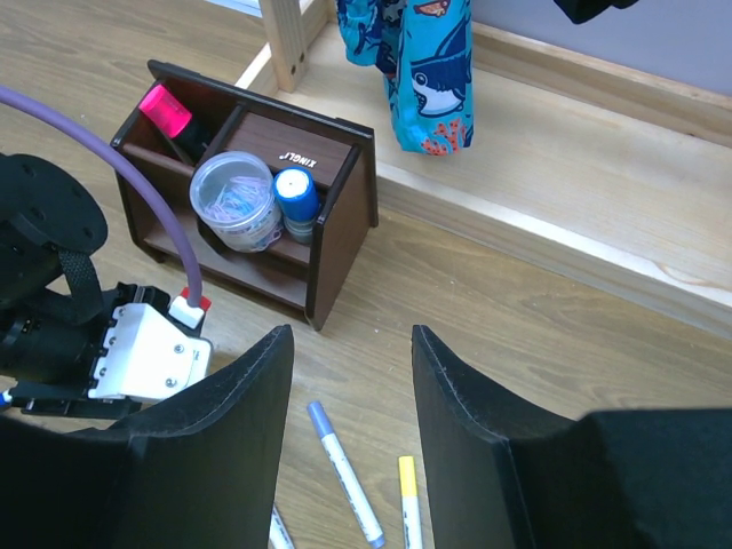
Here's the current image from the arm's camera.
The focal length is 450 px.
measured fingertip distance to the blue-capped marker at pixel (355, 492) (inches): 10.3
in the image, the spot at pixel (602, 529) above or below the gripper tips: below
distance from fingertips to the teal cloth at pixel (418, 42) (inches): 9.0
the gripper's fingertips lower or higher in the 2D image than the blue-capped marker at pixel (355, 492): higher
